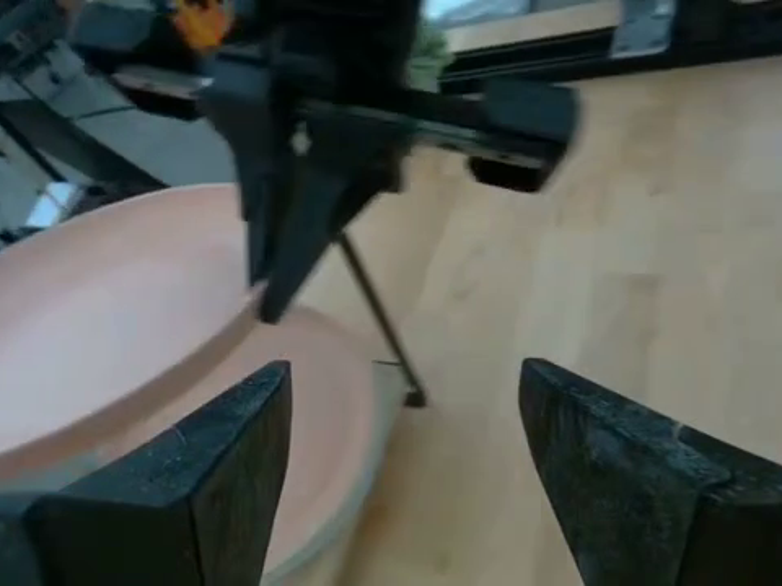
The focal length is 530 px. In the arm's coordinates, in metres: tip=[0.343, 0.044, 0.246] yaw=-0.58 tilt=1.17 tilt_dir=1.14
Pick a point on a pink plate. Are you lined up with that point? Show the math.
Pink plate: at (35, 367)
Spot straight below the gripper: below the picture
Offset right in the picture ≈ -0.170 m
Offset up in the picture ≈ 0.073 m
Picture right, in the arm's axes = (cos(yaw), sin(yaw)) = (cos(-0.58), sin(-0.58)) = (0.836, -0.548)
Picture up, in the arm's axes = (-sin(yaw), cos(yaw)) = (0.548, 0.836)
Move = offset right × picture right + offset up × picture up = -0.170 × (0.836, -0.548) + 0.073 × (0.548, 0.836) = (-0.102, 0.154) m
New position = tip + move = (0.343, 0.044) + (-0.102, 0.154) = (0.241, 0.198) m
Distance to move = √((-0.102)² + 0.154²) = 0.185 m
Lined up (within 0.02 m)? 0.185 ≥ 0.02, so no
